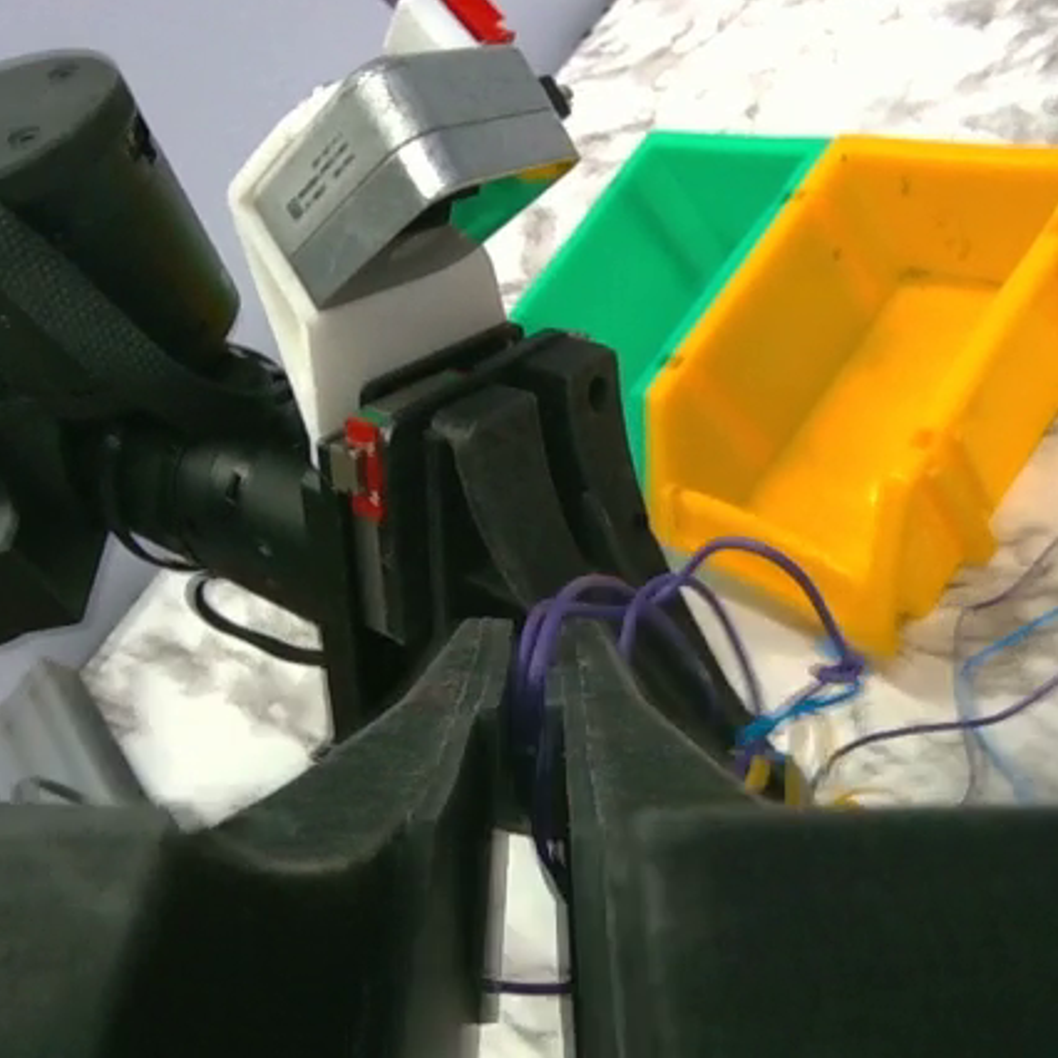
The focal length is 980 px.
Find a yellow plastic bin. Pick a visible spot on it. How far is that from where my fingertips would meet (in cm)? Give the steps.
Where the fingertips would meet: pixel (532, 641), depth ≈ 14.9 cm
Yellow plastic bin: pixel (855, 401), depth ≈ 42.6 cm
Ahead = object depth - fingertip depth = 42.6 - 14.9 = 27.7 cm
Right of the fingertips ≈ 13.0 cm
Down from the fingertips ≈ -6.8 cm
Straight-line distance = sqrt(ahead^2 + right^2 + down^2) = sqrt(27.7^2 + 13.0^2 + (-6.8)^2) = 31.3 cm
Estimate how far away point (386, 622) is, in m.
0.20
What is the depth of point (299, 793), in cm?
8.2
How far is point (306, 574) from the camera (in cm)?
21.5
